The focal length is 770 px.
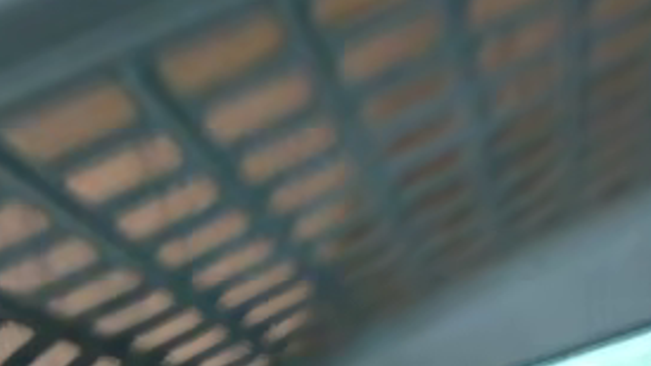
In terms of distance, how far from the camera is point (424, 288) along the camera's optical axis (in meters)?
0.338

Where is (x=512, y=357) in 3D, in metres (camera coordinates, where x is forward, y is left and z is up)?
(0.339, -0.084, -0.079)

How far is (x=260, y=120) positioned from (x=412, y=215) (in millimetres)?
87

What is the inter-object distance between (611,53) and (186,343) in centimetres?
18.4

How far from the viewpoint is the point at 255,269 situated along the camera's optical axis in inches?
10.76

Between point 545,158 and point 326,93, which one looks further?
point 545,158

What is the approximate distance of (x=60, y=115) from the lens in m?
0.190

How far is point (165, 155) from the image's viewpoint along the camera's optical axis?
8.31 inches

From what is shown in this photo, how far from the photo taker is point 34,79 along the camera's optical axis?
0.180m

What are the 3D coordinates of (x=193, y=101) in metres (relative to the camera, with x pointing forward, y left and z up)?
(0.198, 0.030, 0.019)

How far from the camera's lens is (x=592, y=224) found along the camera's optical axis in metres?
0.349

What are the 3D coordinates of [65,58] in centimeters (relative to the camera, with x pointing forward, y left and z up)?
(17.8, 5.2, 2.5)

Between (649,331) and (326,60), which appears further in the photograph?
(649,331)

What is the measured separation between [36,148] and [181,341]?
0.403 ft

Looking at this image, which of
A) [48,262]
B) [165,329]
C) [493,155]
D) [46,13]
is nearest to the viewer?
[46,13]

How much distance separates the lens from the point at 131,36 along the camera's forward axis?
17.9 centimetres

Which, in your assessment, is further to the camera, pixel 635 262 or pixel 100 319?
pixel 635 262

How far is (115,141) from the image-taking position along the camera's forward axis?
201mm

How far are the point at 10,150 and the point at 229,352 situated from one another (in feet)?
0.498

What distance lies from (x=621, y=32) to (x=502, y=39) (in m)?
0.045

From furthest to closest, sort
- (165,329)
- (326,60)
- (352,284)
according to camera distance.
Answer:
(352,284), (165,329), (326,60)

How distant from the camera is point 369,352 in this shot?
355mm

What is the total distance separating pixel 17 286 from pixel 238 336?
3.83 inches
